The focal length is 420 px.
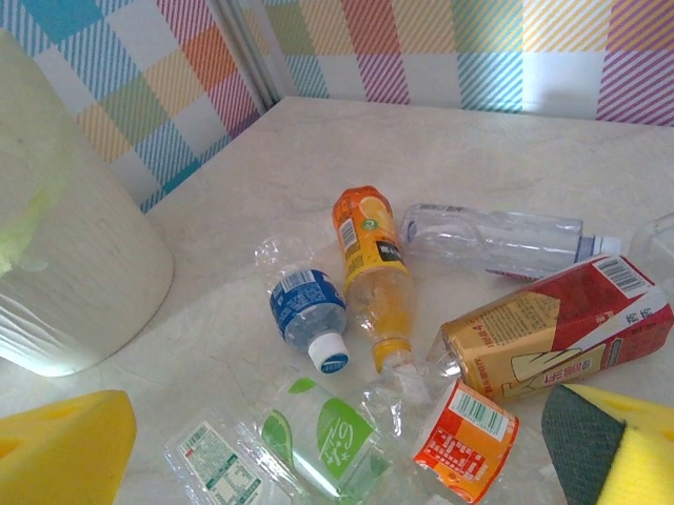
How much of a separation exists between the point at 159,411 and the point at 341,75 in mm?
583

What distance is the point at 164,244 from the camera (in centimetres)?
55.4

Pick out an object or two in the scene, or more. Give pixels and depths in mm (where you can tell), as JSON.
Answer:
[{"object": "clear bottle", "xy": [495, 240]}, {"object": "orange-labelled bottle", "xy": [367, 247], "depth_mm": 380}, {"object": "crushed blue-labelled bottle", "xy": [305, 300], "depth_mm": 358}]

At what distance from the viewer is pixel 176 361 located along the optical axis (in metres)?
0.442

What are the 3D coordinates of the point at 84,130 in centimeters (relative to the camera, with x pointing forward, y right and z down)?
(64.5, -38.9, -19.4)

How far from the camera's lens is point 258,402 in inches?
14.75

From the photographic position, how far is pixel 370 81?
676 mm

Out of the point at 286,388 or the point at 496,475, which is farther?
the point at 286,388

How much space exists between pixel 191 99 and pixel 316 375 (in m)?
0.601

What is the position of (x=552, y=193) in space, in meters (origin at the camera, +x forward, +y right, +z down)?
(0.433, 0.232, -0.064)

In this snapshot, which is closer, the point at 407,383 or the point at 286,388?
the point at 407,383

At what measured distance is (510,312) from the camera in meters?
0.287

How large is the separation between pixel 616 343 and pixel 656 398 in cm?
5.5

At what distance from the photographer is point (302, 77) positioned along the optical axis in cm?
77.0

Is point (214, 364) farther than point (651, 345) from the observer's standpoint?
Yes

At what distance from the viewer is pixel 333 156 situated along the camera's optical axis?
0.620 m

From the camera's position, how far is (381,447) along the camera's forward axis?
0.263m

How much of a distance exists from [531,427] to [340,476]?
0.141 m
